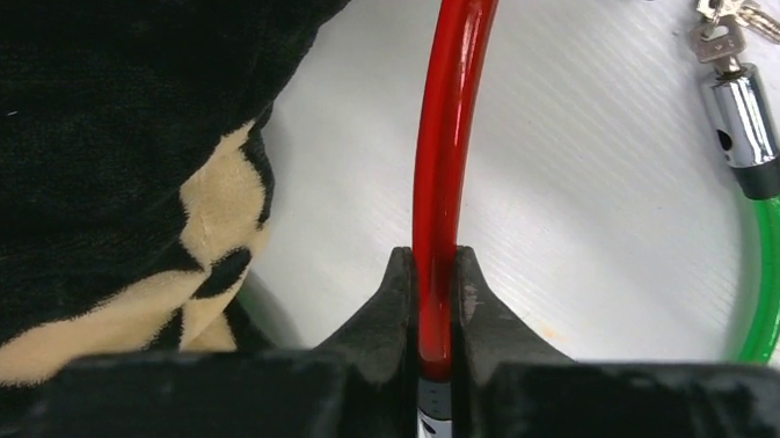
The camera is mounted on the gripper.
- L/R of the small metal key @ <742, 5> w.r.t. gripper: right
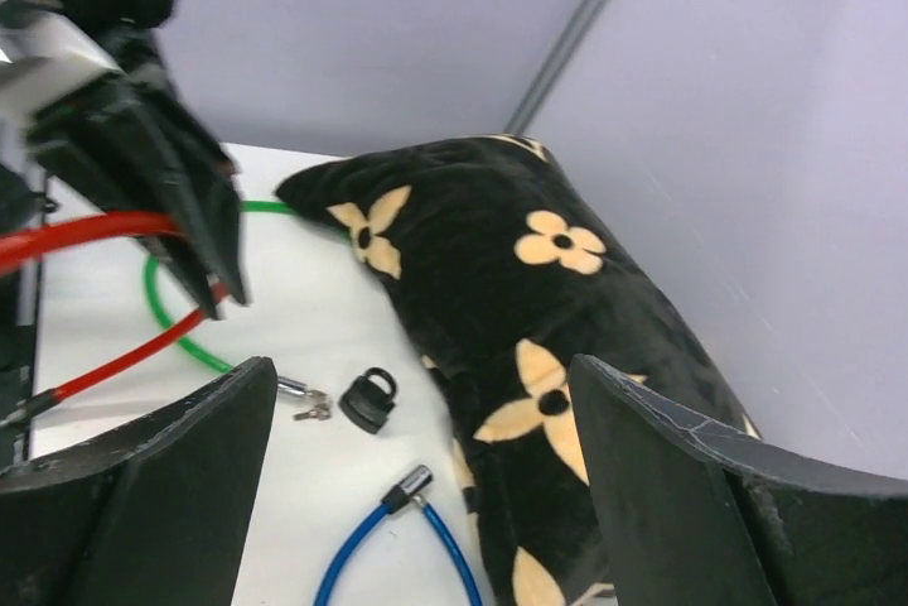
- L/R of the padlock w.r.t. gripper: left
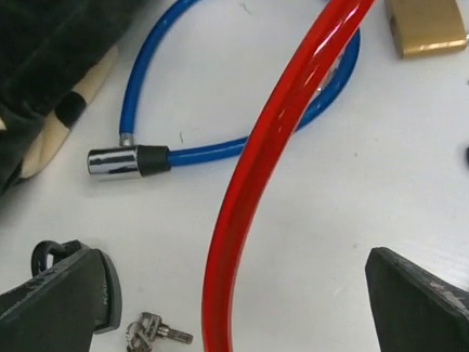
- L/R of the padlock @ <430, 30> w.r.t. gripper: right
